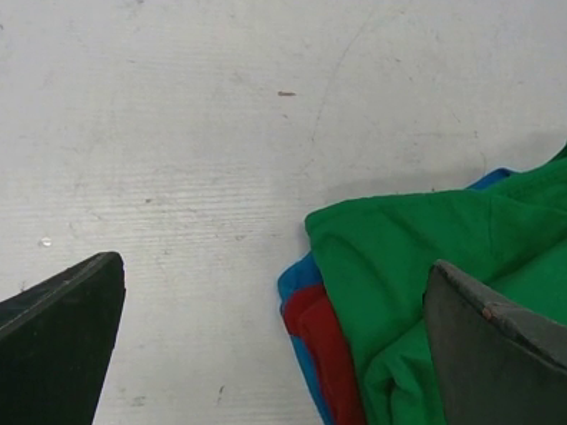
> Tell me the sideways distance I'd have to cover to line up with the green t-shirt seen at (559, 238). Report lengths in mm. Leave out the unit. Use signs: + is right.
+164
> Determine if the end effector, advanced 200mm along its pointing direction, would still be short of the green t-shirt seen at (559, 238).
no
